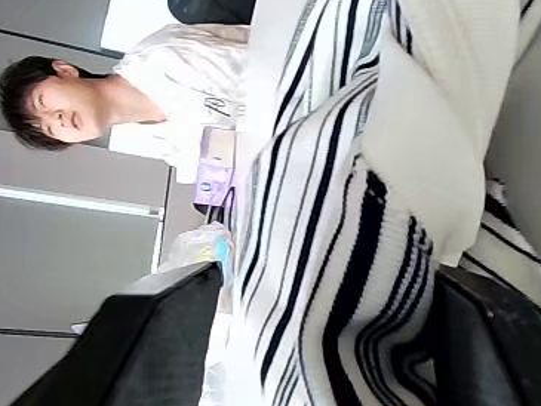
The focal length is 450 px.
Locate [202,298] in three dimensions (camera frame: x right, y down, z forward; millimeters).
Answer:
(-13, 19, 90)

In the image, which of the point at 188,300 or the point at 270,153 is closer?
the point at 188,300

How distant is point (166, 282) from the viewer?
0.084m

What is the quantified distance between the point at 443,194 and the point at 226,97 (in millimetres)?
1003

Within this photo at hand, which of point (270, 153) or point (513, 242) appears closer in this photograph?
point (513, 242)

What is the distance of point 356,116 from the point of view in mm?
103

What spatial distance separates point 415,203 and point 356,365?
0.107ft

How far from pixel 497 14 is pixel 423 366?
0.075 metres

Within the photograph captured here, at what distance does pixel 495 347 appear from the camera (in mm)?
59

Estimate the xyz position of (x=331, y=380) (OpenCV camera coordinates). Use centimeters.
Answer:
(1.1, 3.2, 7.8)

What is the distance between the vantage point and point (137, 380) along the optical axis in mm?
64

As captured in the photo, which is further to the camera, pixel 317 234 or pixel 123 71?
pixel 123 71

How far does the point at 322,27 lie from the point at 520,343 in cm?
12.6

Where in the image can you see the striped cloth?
[346,248]

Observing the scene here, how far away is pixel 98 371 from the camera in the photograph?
2.44 inches

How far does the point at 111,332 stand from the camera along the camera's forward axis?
0.069 m

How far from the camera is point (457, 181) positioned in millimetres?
85

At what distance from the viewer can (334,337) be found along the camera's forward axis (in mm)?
82
